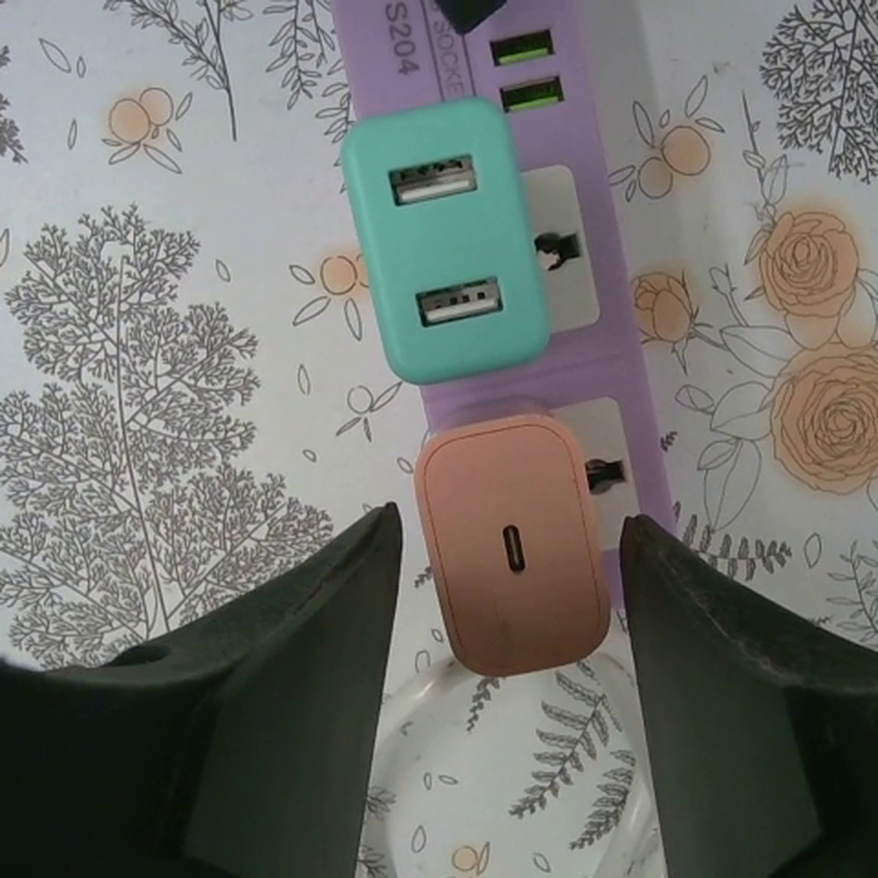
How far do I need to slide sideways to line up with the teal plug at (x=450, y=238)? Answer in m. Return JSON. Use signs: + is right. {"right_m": -0.008}
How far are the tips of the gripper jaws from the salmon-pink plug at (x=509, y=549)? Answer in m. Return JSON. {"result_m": 0.033}
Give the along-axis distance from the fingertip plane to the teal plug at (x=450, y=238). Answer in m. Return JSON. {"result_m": 0.008}
